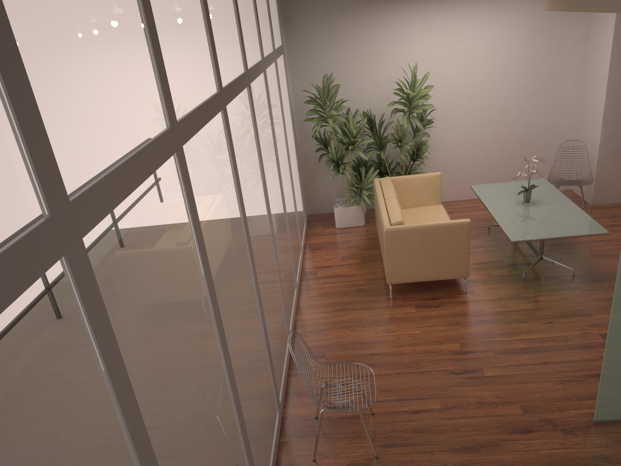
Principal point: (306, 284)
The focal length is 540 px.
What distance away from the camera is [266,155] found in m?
4.63

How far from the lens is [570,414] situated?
3.92 meters

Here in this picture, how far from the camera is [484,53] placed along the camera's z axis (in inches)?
283

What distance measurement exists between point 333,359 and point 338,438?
1013 mm

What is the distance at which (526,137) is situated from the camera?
767 centimetres

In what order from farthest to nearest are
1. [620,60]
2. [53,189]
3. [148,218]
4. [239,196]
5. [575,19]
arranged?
1. [575,19]
2. [620,60]
3. [239,196]
4. [148,218]
5. [53,189]

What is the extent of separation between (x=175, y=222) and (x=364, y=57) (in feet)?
19.8

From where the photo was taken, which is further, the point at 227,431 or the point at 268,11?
the point at 268,11

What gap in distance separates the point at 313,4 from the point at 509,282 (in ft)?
14.4

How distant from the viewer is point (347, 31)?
7149 millimetres

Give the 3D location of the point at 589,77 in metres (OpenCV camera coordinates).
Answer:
(3.75, -2.74, 7.08)

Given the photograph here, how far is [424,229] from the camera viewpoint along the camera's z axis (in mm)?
5369

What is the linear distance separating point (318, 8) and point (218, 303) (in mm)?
5777

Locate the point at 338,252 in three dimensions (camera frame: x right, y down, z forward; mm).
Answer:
(410, -420, 6963)

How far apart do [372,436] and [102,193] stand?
3001 millimetres

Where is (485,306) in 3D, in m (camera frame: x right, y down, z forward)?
(1.80, 0.21, 5.38)

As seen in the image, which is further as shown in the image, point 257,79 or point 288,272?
point 288,272

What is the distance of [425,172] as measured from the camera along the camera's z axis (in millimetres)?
7980

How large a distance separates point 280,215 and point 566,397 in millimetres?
2929

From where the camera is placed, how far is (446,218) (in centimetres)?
645

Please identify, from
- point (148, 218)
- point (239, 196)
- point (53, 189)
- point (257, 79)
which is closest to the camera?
point (53, 189)

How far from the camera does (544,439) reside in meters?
3.73

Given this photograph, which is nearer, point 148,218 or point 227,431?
point 148,218
